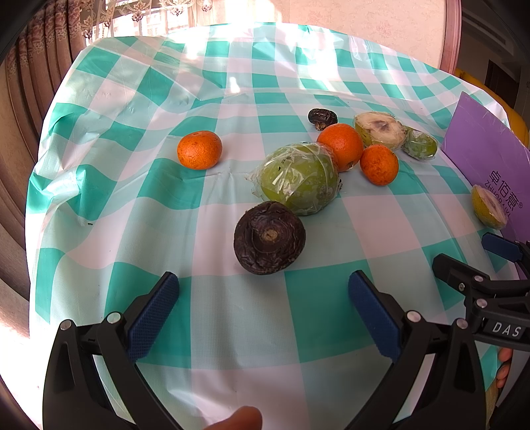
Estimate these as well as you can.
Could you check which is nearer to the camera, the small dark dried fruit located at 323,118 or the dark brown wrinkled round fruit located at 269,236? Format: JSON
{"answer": "dark brown wrinkled round fruit"}
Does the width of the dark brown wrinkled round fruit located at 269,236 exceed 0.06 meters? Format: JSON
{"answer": false}
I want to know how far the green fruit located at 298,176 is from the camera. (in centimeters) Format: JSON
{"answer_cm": 13.2}
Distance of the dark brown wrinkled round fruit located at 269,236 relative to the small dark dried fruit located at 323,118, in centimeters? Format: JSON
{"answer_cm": 17.8}
